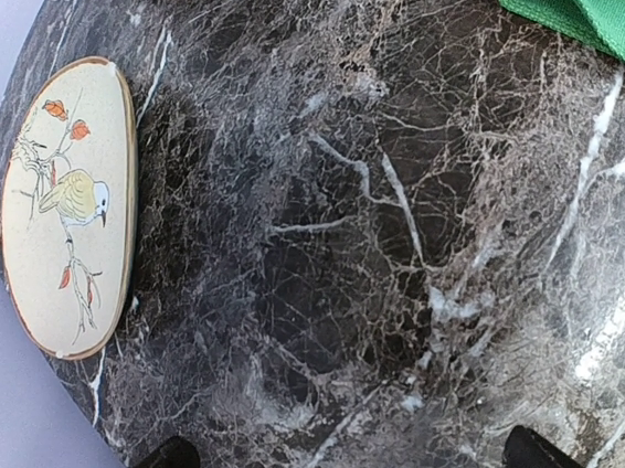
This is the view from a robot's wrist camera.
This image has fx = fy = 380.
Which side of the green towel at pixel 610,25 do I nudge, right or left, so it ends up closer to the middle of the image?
right
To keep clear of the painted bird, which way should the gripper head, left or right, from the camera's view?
right
